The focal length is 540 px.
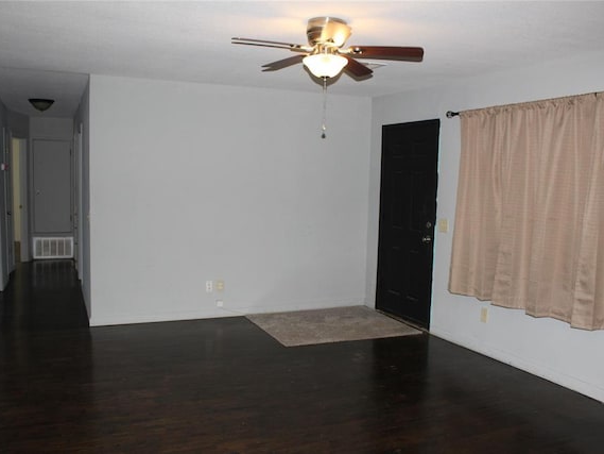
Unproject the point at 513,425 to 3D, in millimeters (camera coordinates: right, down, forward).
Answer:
(1344, 1264, 3458)

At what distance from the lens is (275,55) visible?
423 centimetres

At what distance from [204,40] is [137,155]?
205 cm

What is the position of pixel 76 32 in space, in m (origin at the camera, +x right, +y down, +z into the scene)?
(-1.49, -1.29, 3.59)

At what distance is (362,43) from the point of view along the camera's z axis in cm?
377

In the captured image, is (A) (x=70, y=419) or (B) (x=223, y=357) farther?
(B) (x=223, y=357)

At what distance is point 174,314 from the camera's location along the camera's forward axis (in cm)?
573

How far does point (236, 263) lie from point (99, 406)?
8.58 feet

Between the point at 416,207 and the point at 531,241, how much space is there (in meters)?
1.53

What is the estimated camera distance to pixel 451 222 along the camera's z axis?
5.24m

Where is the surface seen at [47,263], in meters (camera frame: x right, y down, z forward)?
(-4.33, 0.61, 9.19)

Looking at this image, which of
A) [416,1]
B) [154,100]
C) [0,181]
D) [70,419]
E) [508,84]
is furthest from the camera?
[0,181]

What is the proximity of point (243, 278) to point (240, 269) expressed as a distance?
104 millimetres

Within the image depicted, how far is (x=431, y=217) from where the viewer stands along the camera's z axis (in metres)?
5.48

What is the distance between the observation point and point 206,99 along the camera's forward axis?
566cm

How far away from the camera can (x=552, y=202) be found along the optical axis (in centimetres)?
412

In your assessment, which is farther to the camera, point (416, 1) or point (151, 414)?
point (151, 414)

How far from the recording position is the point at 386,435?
328cm

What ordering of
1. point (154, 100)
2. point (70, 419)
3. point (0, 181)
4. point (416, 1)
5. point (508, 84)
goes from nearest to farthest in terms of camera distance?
1. point (416, 1)
2. point (70, 419)
3. point (508, 84)
4. point (154, 100)
5. point (0, 181)

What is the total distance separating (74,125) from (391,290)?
18.9ft

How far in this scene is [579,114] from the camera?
3.93 metres

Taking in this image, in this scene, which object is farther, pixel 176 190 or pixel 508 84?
pixel 176 190

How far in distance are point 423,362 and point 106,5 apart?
3.57 metres
